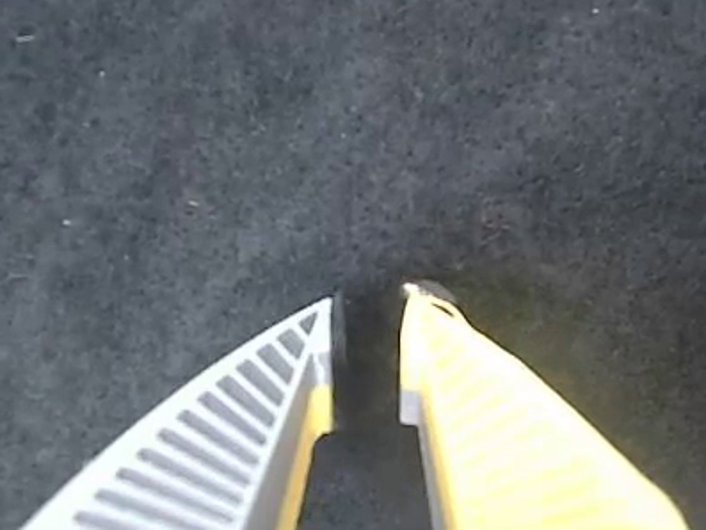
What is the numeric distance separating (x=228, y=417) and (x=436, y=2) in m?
0.067

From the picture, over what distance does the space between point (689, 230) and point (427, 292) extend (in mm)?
42

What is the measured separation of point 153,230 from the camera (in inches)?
5.06

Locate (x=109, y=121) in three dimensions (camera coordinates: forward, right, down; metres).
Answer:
(0.126, -0.038, -0.022)

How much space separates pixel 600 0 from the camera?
11.9 centimetres

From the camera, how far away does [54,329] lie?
0.132m

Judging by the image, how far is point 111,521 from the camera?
0.084m

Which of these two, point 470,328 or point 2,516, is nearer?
point 470,328

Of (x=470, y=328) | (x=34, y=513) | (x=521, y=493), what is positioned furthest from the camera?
(x=34, y=513)

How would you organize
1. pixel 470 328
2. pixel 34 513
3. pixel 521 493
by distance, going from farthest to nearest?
1. pixel 34 513
2. pixel 470 328
3. pixel 521 493

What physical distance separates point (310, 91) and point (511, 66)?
1.23 inches

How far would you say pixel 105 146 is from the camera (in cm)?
12.6

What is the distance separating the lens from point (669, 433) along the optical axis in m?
0.131

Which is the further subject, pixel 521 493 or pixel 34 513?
pixel 34 513

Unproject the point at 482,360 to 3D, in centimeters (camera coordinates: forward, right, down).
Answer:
(10.9, 1.7, 1.3)

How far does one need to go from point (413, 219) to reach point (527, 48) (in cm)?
3.1

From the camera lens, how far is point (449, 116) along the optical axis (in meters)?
0.123

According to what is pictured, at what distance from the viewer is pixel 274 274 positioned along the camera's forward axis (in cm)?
12.9

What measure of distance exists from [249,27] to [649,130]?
63 millimetres

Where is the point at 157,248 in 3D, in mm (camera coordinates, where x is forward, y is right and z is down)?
(129, -31, -3)

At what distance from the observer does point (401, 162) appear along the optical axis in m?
0.125

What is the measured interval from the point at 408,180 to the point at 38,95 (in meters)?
0.059

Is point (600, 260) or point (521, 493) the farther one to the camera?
point (600, 260)
